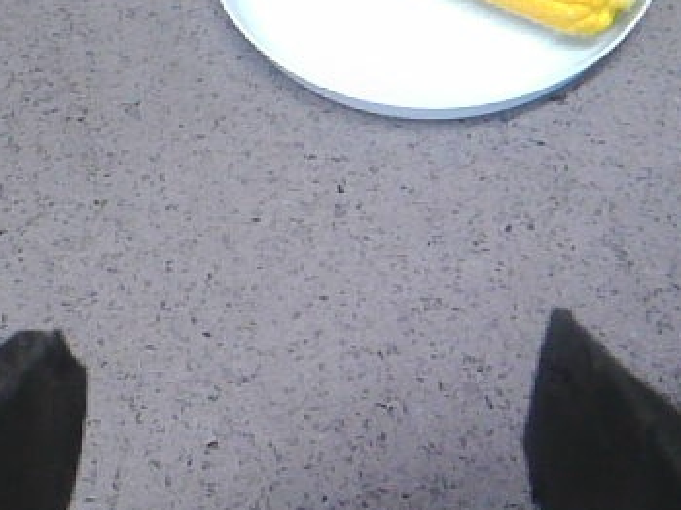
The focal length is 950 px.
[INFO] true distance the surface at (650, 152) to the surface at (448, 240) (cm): 8
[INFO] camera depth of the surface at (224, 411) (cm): 31
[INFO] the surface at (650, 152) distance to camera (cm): 35
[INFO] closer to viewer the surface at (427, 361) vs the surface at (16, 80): surface at (427, 361)
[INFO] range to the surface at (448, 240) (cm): 34
